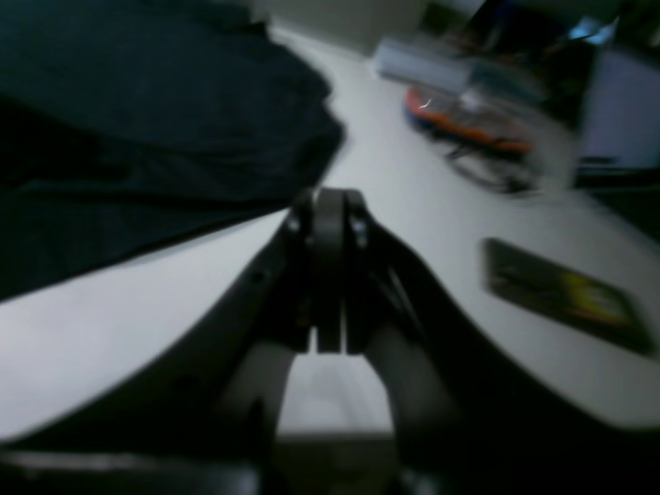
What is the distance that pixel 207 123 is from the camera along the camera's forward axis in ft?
1.308

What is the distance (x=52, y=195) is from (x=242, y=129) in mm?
197

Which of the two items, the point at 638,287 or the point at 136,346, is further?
the point at 638,287

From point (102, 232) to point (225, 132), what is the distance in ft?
0.604

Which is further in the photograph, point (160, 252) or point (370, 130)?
point (370, 130)

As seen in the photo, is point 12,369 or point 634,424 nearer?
point 12,369

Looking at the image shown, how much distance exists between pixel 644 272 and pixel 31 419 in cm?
55.5

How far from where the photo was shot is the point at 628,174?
620mm

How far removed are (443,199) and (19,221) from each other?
1.251ft

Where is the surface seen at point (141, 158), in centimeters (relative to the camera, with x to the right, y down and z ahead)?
(-16.0, -7.5, 32.2)

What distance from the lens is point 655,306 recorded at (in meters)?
0.370

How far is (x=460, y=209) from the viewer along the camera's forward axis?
1.388ft

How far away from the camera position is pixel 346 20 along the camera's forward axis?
2.583 feet

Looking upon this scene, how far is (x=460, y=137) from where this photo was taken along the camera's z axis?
56.2 centimetres

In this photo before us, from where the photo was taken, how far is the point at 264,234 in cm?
30.1

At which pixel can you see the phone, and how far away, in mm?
(564, 292), 346 mm

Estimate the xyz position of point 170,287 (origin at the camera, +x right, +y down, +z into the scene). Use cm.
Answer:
(-10.1, 2.5, 24.0)

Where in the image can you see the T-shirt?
(88,138)

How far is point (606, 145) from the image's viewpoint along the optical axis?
0.584 meters
